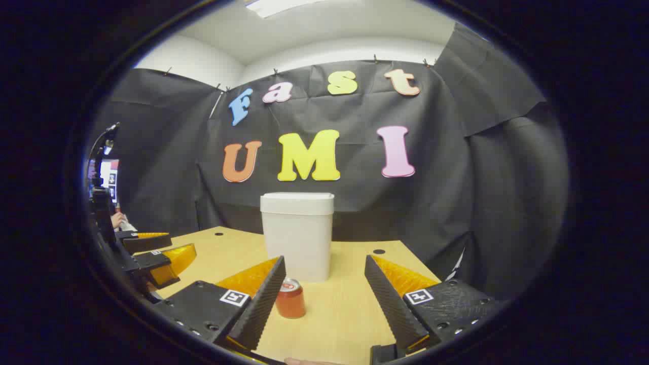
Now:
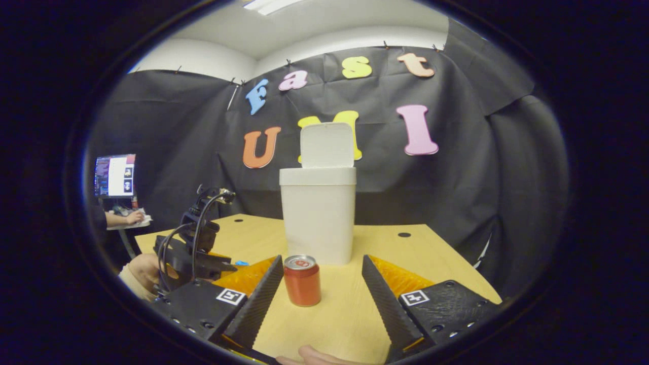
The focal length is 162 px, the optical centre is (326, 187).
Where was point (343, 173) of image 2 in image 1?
[322, 203]
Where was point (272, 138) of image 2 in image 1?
[252, 152]
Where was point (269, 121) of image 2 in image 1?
[250, 134]
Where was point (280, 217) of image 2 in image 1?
[260, 235]
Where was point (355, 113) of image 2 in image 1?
[335, 133]
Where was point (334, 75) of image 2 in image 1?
[319, 89]
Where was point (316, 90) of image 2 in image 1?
[299, 105]
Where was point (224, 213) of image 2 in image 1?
[203, 224]
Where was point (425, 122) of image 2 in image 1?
[404, 144]
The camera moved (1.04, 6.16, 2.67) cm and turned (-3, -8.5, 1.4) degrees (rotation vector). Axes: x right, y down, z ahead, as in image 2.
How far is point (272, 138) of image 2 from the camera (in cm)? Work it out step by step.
Match in image 1: (252, 152)
Lens distortion: too large to triangulate
Depth by eye ~ 94.4 cm
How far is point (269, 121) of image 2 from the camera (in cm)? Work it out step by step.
Match in image 1: (250, 134)
Lens distortion: too large to triangulate
Depth by eye ~ 96.0 cm
